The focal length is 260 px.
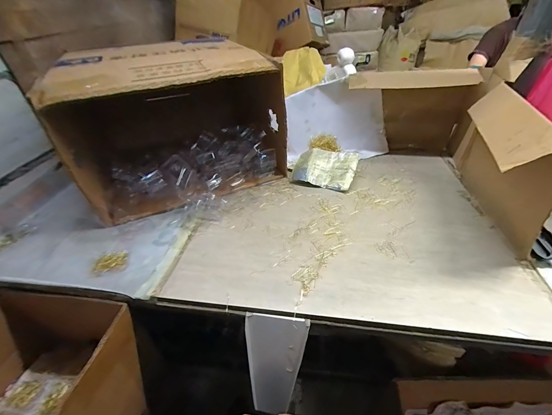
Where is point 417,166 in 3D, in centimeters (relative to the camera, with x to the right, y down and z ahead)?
(46.6, -13.5, 85.5)

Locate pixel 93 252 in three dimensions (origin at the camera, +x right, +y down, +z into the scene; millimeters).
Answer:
(-439, 108, 626)

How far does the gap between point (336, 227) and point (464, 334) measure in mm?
311

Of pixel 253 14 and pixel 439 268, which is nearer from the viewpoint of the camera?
pixel 439 268

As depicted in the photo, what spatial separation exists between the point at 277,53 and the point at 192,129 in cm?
114.7

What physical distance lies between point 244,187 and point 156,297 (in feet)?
1.260

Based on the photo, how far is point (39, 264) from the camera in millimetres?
589

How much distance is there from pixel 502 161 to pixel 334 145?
1.517 ft

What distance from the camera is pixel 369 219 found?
65.3cm

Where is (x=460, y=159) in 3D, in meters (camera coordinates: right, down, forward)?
(0.580, -0.150, 0.815)

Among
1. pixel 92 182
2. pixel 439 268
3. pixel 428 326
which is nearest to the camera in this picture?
pixel 428 326

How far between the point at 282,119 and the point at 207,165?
10.22 inches

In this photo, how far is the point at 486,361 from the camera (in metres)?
0.696

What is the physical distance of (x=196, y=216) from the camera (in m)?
0.695

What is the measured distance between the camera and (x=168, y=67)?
2.008 ft

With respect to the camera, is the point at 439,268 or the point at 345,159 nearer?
the point at 439,268

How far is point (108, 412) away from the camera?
1.505ft

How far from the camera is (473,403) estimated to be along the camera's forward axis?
0.743 m

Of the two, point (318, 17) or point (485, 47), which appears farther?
point (318, 17)

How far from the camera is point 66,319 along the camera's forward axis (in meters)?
0.645

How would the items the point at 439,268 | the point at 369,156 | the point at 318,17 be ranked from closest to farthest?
the point at 439,268 → the point at 369,156 → the point at 318,17

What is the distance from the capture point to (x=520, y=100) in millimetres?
536

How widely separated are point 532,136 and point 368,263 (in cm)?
37.0
